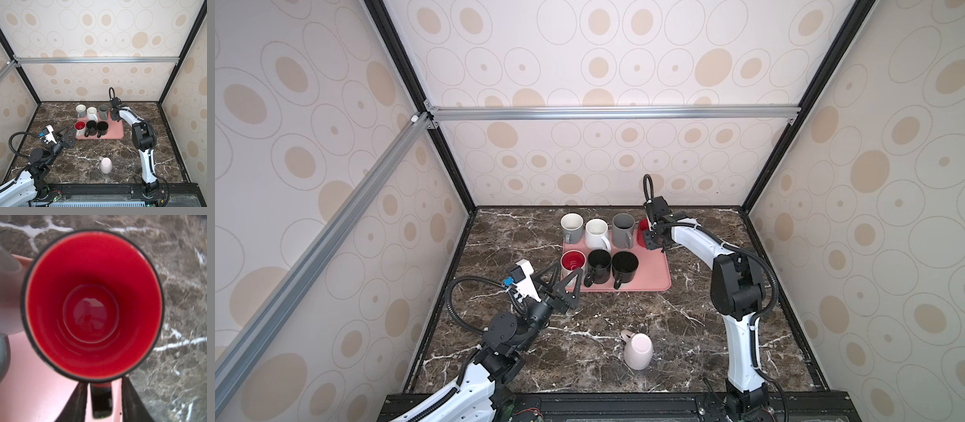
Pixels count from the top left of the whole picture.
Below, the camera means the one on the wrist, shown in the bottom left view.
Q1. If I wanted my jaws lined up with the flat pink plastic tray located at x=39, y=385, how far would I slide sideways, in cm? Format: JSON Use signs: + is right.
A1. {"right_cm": -7.9}

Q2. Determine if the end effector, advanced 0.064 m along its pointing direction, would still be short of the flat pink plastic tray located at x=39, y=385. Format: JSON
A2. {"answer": false}

